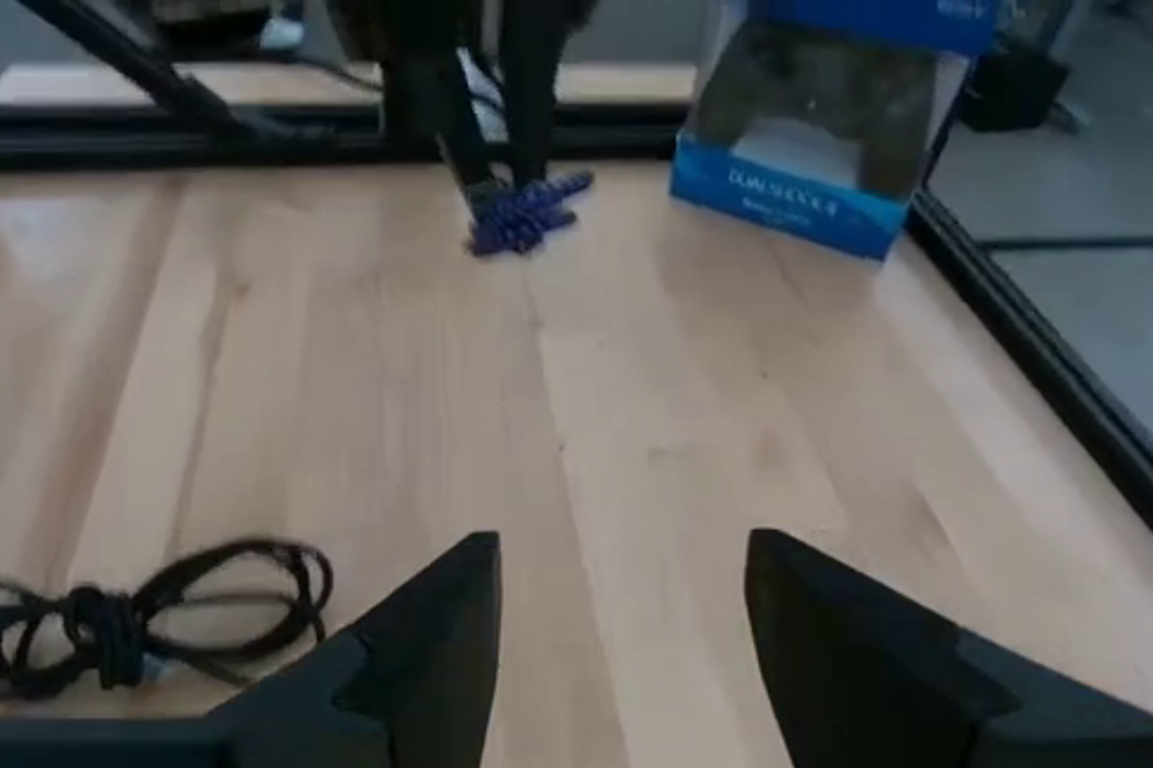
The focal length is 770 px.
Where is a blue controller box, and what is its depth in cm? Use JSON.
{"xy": [830, 83], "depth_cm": 48.1}
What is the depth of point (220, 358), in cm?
43.0
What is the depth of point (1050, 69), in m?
2.32
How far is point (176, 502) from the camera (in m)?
0.36
